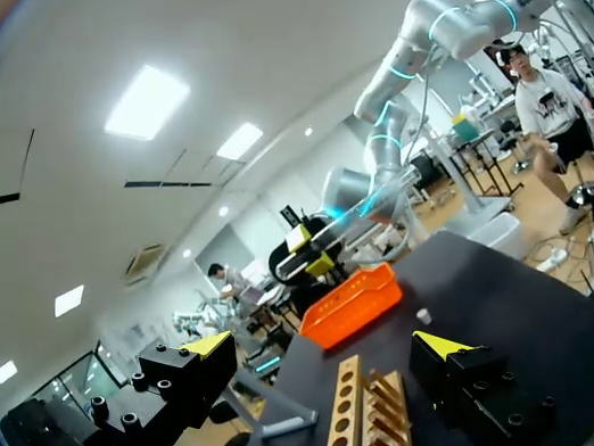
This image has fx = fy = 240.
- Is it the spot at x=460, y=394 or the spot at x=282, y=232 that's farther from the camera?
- the spot at x=282, y=232
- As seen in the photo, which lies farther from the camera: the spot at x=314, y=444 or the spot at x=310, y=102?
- the spot at x=310, y=102
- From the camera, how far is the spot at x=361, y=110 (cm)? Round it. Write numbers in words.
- seventy centimetres
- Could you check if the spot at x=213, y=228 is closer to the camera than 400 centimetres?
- nope
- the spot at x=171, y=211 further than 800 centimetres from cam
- nope
